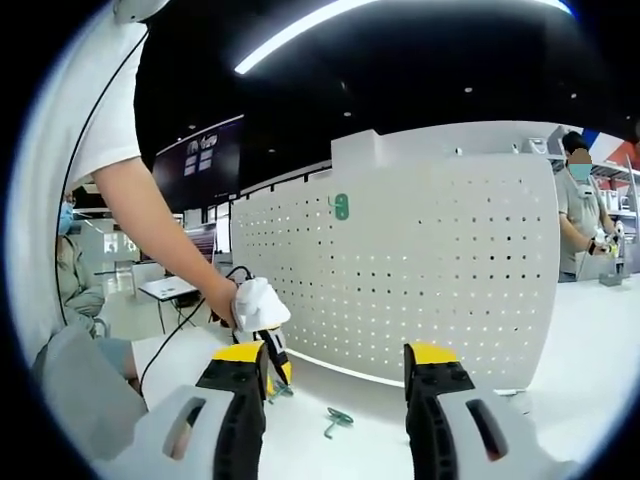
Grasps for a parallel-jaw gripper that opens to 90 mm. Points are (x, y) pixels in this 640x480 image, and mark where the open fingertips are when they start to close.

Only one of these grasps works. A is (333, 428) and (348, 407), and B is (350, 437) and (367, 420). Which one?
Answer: A

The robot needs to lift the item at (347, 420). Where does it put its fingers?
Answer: [[329, 424], [349, 410]]

